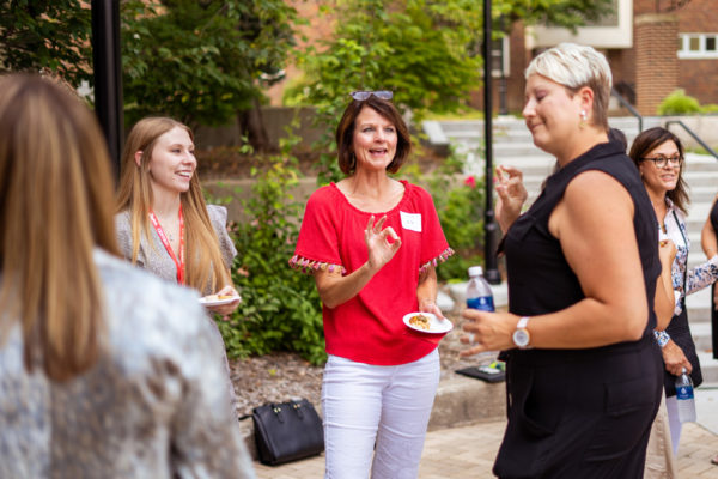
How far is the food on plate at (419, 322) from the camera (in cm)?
324.4
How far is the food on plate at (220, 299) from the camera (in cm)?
320.5
